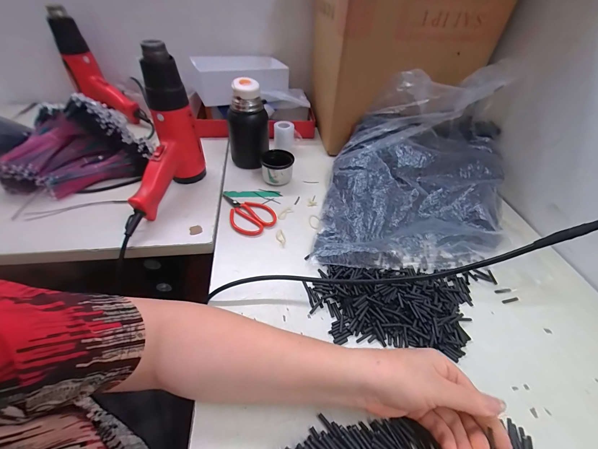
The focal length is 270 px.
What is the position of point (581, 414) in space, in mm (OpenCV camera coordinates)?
(315, 212, 302)

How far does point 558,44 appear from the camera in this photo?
0.463 metres

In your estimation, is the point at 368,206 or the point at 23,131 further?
the point at 23,131

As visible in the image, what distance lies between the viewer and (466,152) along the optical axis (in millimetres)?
535

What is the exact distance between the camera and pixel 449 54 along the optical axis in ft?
1.747

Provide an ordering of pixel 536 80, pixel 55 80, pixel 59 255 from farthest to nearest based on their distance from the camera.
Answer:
pixel 55 80 → pixel 536 80 → pixel 59 255

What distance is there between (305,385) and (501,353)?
0.884 feet

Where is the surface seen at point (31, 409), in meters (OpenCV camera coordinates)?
(-0.199, 0.137, 0.201)

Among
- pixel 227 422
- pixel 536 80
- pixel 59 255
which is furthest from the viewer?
pixel 536 80

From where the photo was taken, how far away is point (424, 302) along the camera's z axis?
371 millimetres

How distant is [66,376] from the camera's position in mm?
211

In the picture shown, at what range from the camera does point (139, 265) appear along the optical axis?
514mm

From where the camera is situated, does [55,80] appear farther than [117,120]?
Yes

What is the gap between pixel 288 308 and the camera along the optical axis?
377 mm

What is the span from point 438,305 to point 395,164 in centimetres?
26.4

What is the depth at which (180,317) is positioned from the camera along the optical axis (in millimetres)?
287

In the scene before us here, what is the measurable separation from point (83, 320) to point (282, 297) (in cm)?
22.7

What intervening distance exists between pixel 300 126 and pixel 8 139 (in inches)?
24.83

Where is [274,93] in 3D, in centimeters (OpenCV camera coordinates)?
(-6.0, -32.1, 66.4)

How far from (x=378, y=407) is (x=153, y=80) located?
1.867ft

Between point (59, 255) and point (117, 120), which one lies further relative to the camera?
point (117, 120)

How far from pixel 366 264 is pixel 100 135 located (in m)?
0.572

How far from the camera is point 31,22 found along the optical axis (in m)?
0.638
